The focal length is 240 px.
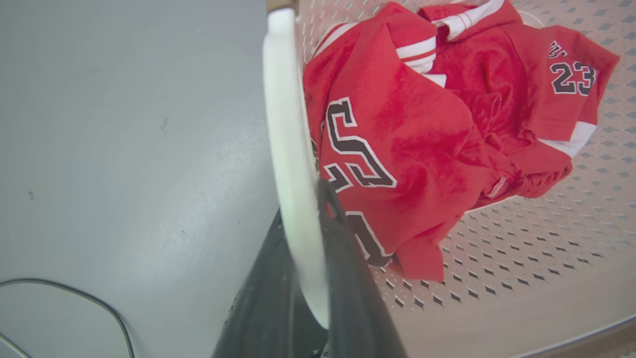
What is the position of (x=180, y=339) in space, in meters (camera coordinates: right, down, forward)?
(-0.219, 0.271, 0.377)

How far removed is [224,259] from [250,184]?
13.3 centimetres

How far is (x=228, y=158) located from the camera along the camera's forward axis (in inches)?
15.44

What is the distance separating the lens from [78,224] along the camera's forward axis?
388 millimetres

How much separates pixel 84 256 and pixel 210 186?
248 millimetres

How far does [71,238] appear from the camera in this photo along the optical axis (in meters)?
0.388

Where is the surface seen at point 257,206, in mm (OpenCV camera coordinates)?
(-97, 58, 396)

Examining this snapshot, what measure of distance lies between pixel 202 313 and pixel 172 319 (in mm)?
56

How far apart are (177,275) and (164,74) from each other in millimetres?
333

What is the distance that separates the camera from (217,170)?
1.285 ft

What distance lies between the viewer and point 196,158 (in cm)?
39.0

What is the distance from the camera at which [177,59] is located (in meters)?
0.396

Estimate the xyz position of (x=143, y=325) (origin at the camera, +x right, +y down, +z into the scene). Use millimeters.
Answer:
(-288, 257, 387)

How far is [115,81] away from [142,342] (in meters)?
0.429

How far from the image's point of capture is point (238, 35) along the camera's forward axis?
39.9 centimetres

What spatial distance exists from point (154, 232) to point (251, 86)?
28.5 cm

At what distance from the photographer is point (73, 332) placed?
0.355 meters

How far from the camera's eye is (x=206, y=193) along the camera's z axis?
1.285ft
